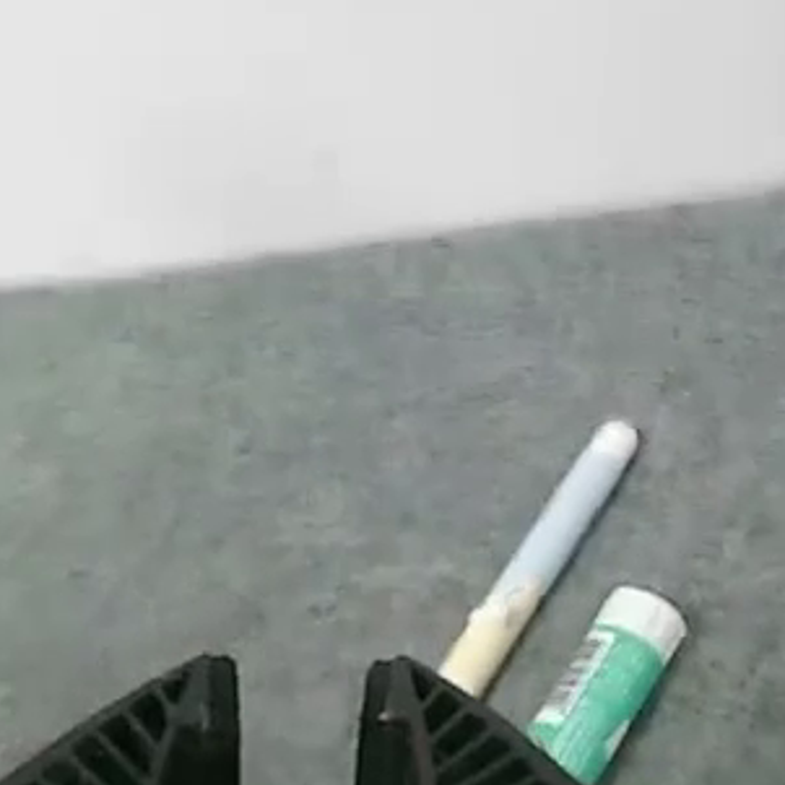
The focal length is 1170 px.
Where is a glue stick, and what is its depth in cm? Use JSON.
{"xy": [638, 627], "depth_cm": 28.9}
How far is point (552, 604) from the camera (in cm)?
32.4
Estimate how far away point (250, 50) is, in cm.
41.4
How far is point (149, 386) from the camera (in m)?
0.441
